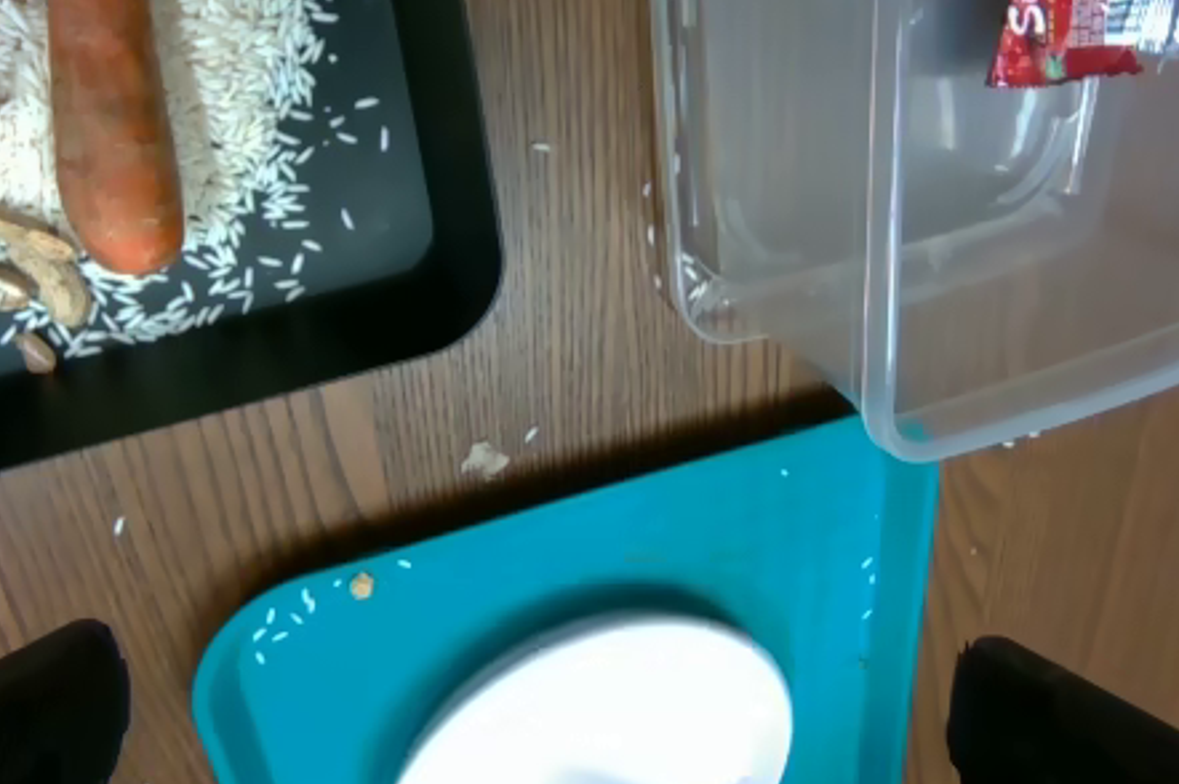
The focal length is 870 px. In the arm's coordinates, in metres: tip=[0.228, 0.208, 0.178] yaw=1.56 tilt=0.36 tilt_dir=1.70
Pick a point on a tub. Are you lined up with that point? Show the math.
Tub: at (1073, 361)
Where the gripper would land: (319, 245)
Offset right in the picture ≈ 0.199 m
Offset up in the picture ≈ -0.028 m
Picture right, in the arm's axes = (cos(yaw), sin(yaw)) = (cos(1.56), sin(1.56)) = (0.011, 1.000)
Picture up, in the arm's axes = (-sin(yaw), cos(yaw)) = (-1.000, 0.011)
Move = offset right × picture right + offset up × picture up = 0.199 × (0.011, 1.000) + (-0.028) × (-1.000, 0.011) = (0.030, 0.199) m
Target = tip + move = (0.228, 0.208) + (0.030, 0.199) = (0.258, 0.407) m
Length of the move = √(0.030² + 0.199²) = 0.201 m
Lined up (within 0.02 m)? 0.201 ≥ 0.02, so no
